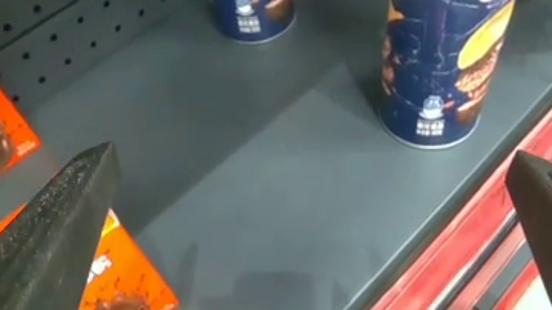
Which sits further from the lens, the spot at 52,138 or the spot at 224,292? the spot at 52,138
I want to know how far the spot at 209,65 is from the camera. 41.0 cm
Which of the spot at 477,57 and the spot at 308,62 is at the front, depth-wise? the spot at 477,57
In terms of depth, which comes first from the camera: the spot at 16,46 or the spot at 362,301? the spot at 362,301
